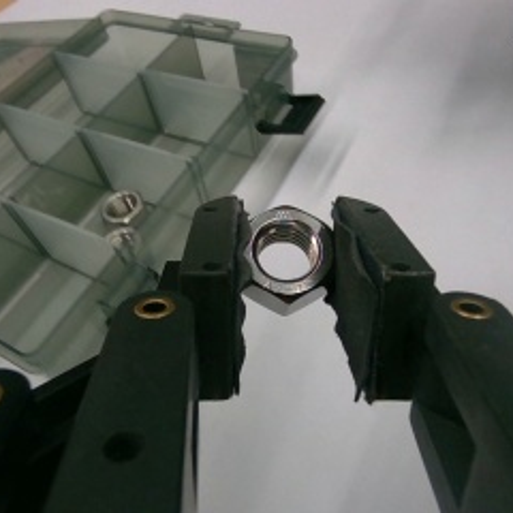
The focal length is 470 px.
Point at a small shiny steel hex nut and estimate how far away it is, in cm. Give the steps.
Location: (283, 225)
Edges: (278, 312), (297, 211)
Apparent size = sqrt((297 - 278)**2 + (312 - 211)**2) = 103 px
Real size ~ 2.3 cm
Depth = focal length * real size / apparent size = 470 * 2.3 / 103 = 10.5 cm
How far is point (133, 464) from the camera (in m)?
0.049
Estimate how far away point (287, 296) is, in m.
0.099
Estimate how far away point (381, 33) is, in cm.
30.9
